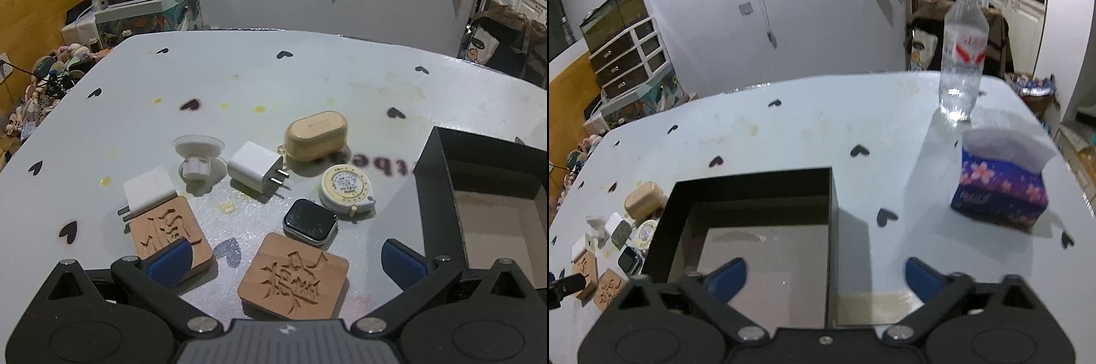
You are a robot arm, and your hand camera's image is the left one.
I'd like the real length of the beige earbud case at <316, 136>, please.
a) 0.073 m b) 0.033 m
a)
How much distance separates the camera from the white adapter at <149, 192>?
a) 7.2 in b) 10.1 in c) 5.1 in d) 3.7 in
b)
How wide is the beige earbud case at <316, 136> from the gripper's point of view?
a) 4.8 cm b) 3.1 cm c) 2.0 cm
a)
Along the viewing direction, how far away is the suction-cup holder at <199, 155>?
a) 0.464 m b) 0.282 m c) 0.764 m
b)
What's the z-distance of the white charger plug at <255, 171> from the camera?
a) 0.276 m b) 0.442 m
a)
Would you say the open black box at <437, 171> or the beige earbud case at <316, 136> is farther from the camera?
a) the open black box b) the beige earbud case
b)
